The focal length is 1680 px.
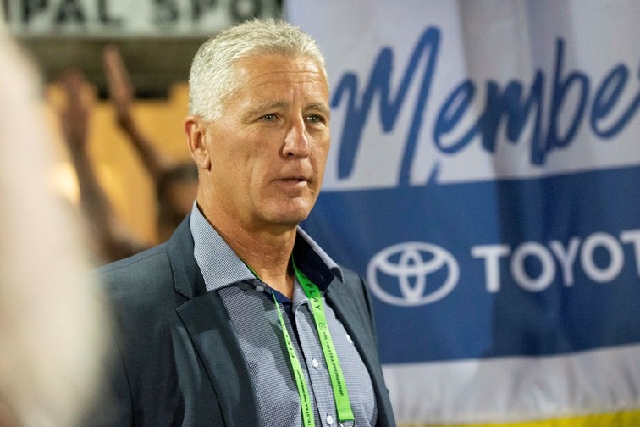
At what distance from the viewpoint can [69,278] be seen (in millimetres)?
1110

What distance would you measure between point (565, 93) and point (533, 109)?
9 centimetres

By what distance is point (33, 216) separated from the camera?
3.27ft

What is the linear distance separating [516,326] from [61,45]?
7.92 ft

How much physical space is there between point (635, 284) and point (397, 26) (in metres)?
0.92

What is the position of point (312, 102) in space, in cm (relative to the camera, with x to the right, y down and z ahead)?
(-1, -18, 279)

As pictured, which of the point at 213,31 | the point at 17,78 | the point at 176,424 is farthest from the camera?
the point at 213,31

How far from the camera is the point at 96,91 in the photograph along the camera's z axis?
6312 millimetres

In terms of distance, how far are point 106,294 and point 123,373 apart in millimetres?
187

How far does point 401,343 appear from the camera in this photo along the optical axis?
4.43 m

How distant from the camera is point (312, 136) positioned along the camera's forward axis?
281 centimetres

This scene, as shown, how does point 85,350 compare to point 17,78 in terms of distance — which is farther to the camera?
point 85,350

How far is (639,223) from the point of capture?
4.34 meters

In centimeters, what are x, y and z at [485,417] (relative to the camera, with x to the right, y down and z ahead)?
(43, 53, 436)

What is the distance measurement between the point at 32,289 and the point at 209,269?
1712 mm

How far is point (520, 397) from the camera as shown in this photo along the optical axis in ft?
14.3

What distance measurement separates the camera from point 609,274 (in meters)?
4.34

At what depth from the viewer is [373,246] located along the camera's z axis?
4465 millimetres

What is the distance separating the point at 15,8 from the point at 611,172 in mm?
2524

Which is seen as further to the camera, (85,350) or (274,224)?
(274,224)

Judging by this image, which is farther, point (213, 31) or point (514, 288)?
point (213, 31)

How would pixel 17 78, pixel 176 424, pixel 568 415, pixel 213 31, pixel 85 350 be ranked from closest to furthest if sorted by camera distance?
pixel 17 78
pixel 85 350
pixel 176 424
pixel 568 415
pixel 213 31

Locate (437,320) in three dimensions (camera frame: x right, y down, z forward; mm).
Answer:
(308, 282, 4422)
